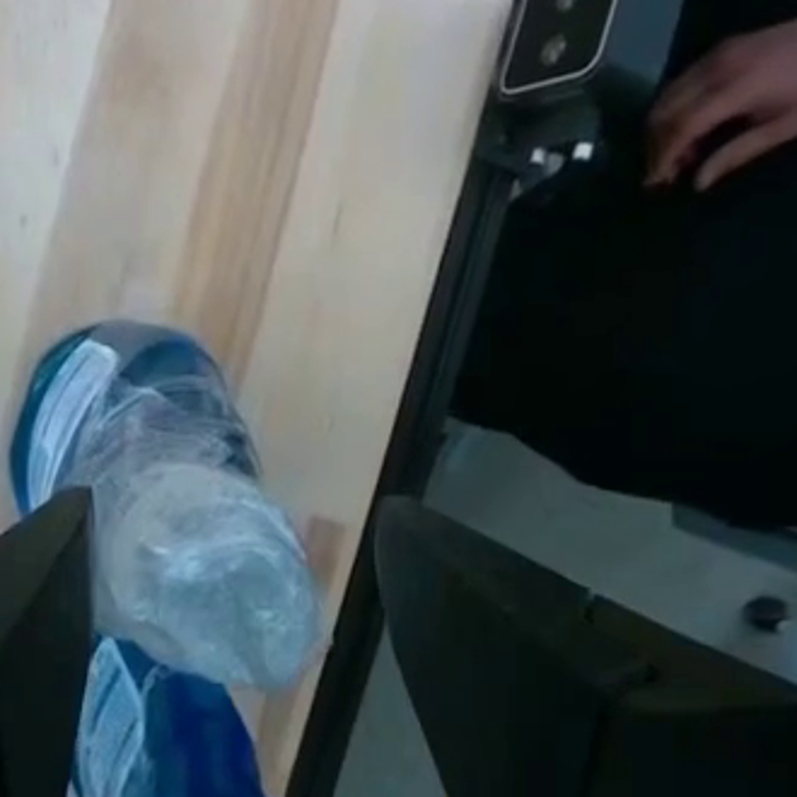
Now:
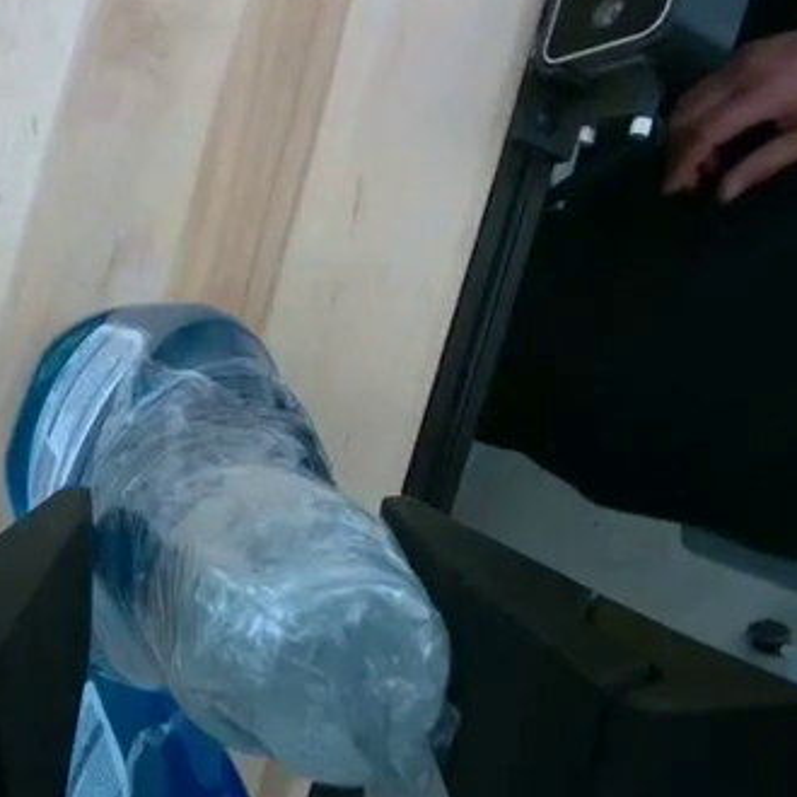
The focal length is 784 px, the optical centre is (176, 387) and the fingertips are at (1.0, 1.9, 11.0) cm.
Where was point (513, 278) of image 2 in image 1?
[479, 280]
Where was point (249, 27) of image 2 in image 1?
[240, 65]
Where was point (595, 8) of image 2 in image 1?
[543, 46]
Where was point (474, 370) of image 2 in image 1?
[445, 364]
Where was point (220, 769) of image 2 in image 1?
[218, 698]
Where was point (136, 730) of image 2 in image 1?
[147, 667]
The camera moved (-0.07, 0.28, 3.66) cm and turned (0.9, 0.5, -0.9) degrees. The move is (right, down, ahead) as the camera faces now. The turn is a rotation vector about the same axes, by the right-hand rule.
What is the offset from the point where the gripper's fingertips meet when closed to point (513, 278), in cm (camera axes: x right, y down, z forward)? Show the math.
Match in image 1: (479, 280)
Lens distortion: small
Corrected for the turn = (479, 280) rotated by (-0.9, -0.5, 0.9) degrees = (472, 298)
Disparity in x = 472 - 513 = -41 px
Pixels from centre = 472 - 176 = 296 px
Depth = (focal length * move right - pixels from centre * move ahead) / disparity = (784 * (-0.07) - 296 * 3.66) / (-41) = (-54.88 - 1083.36) / (-41) = -1138.24 / (-41) = 27.8 cm
Right of the camera = (x - centre x) * depth / focal length = (513 - 176) * 27.8 / 784 = 11.9 cm
Down from the camera = (y - centre y) * depth / focal length = (278 - 387) * 27.8 / 784 = -3.9 cm
From the fingertips = (right, down, depth) - fingertips = (11.9, -3.9, 27.8) - (1.0, 1.9, 11.0) = (10.9, -5.8, 16.8) cm
Between the fingers? no
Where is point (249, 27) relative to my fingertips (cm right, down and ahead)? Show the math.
Match in image 1: (240, 65)
Lens distortion: small
Corrected for the turn = (240, 65) rotated by (-0.9, -0.5, 0.9) degrees = (238, 81)
Disparity in y = 81 - 27 = 54 px
Pixels from centre = 81 - 387 = -306 px
Depth = (focal length * move down - pixels from centre * move ahead) / disparity = (784 * 0.28 - (-306) * 3.66) / 54 = (219.52 - (-1119.96)) / 54 = 1339.48 / 54 = 24.8 cm
Right of the camera = (x - centre x) * depth / focal length = (249 - 176) * 24.8 / 784 = 2.3 cm
Down from the camera = (y - centre y) * depth / focal length = (27 - 387) * 24.8 / 784 = -11.4 cm
From the fingertips = (right, down, depth) - fingertips = (2.3, -11.4, 24.8) - (1.0, 1.9, 11.0) = (1.3, -13.3, 13.8) cm
Between the fingers? no
